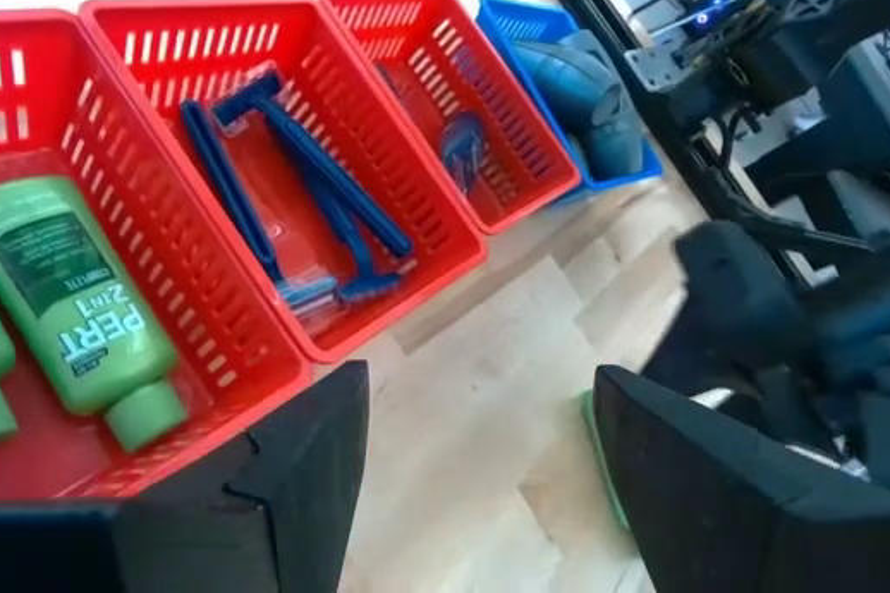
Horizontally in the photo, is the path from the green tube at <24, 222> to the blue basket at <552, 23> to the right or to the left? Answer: right
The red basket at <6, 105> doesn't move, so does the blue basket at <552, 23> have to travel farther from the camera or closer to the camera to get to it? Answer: closer
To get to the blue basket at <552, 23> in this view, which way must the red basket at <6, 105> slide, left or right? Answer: right
